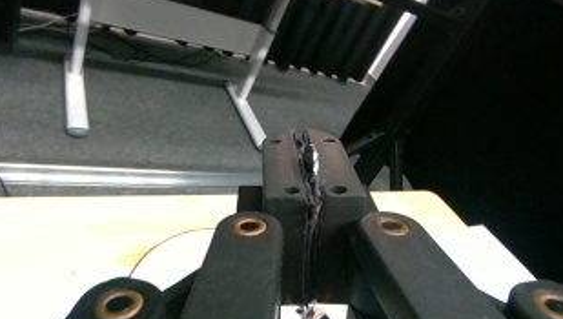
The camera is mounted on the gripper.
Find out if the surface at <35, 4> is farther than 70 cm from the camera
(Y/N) Y.
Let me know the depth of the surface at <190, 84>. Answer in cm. Roughly 189.4 cm.
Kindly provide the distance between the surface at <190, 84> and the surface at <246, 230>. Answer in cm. Roughly 190.8 cm.
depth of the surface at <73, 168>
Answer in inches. Roughly 46.4 in.
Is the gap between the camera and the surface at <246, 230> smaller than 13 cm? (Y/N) Y.
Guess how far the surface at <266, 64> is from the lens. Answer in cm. Roughly 248.9 cm.
